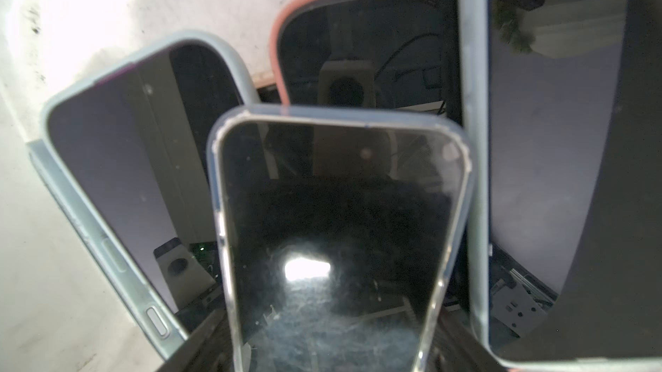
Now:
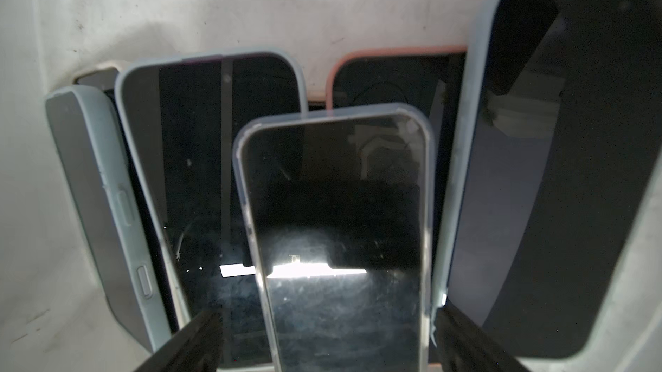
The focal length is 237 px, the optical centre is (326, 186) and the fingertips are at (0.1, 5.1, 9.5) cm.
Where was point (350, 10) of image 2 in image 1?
out of view
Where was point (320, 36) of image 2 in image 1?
out of view
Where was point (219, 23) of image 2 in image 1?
[156, 26]
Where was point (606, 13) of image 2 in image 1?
out of view
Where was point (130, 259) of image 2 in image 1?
[135, 303]
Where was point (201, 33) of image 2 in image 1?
[142, 45]
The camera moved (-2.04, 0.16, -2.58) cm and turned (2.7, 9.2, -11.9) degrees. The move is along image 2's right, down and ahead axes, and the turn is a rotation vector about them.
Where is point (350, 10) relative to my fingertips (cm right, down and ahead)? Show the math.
Match in image 1: out of view, so can't triangulate
Depth by eye ≈ 10.5 cm
Right of the camera ≈ 1.1 cm
Down from the camera ≈ -7.3 cm
From the fingertips = (right, down, depth) - fingertips = (1.1, -7.3, 10.5) - (0.1, 5.1, 9.5) = (1.0, -12.4, 1.0) cm
Is that point where the fingertips would close? no
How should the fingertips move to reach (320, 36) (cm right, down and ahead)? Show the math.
Match in image 1: out of view, so can't triangulate
Depth by eye ≈ 11.0 cm
Right of the camera ≈ -0.3 cm
Down from the camera ≈ -6.5 cm
From the fingertips = (right, down, depth) - fingertips = (-0.3, -6.5, 11.0) - (0.1, 5.1, 9.5) = (-0.4, -11.6, 1.5) cm
Is that point where the fingertips would close? no
